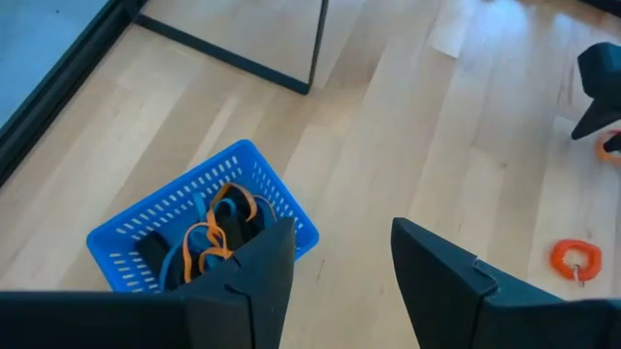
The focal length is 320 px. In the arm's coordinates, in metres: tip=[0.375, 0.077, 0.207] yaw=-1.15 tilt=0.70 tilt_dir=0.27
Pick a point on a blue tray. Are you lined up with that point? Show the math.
Blue tray: at (194, 233)
Going straight down, the gripper lands at: (298, 269)
Gap right in the picture ≈ -0.095 m
Gap up in the picture ≈ 0.029 m
Picture right, in the arm's axes = (cos(yaw), sin(yaw)) = (cos(-1.15), sin(-1.15)) = (0.408, -0.913)
Picture up, in the arm's axes = (-sin(yaw), cos(yaw)) = (0.913, 0.408)
Move = gap right × picture right + gap up × picture up = -0.095 × (0.408, -0.913) + 0.029 × (0.913, 0.408) = (-0.012, 0.099) m
Goal = tip + move = (0.375, 0.077) + (-0.012, 0.099) = (0.363, 0.176) m
Length of the move = √((-0.012)² + 0.099²) = 0.100 m
Lined up (within 0.02 m)? 0.100 ≥ 0.02, so no
